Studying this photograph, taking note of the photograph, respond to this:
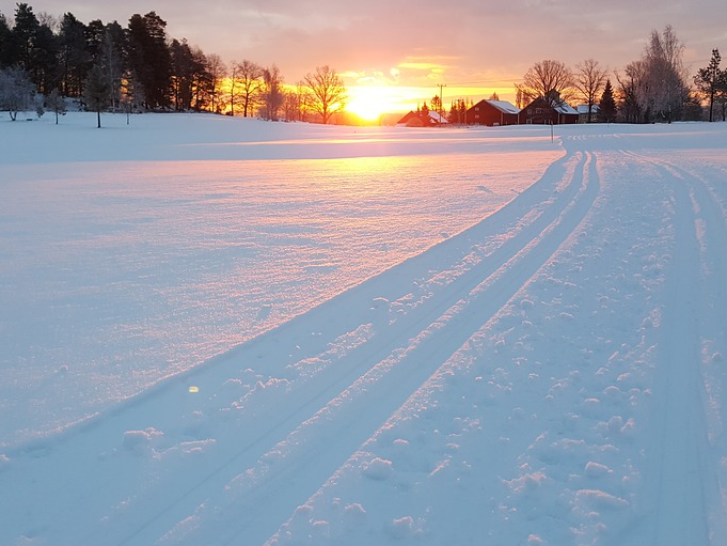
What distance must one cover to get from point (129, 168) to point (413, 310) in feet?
75.2

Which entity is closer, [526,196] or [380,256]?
[380,256]

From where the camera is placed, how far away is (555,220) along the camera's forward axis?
12.3 metres

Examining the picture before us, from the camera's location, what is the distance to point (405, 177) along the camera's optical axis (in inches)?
847

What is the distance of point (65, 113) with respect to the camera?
213ft

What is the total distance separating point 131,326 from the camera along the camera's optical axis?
6.33 metres

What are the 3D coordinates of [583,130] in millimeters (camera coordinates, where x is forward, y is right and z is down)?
(62613, 21976, -14400)

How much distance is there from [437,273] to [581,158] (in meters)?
22.7

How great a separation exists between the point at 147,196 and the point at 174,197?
849 millimetres

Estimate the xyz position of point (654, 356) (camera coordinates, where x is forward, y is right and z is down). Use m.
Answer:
(5.71, 2.56, 0.72)

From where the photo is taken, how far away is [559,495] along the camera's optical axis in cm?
382

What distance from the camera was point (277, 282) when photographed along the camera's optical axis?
805 centimetres

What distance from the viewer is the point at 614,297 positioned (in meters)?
7.38

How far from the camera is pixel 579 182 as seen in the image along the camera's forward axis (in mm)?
18984

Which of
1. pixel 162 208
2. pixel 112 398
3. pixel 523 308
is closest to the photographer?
pixel 112 398

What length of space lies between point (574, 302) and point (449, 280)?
5.10 feet

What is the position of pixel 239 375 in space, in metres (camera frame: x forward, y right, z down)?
(5.22, -1.08, 0.88)

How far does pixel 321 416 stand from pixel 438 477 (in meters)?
1.01

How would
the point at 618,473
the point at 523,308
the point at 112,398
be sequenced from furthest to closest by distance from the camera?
the point at 523,308, the point at 112,398, the point at 618,473

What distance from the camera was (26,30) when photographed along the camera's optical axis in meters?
69.2

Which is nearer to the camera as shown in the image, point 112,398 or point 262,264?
point 112,398

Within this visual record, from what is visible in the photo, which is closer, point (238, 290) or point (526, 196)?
point (238, 290)

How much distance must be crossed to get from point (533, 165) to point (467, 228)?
15598 millimetres
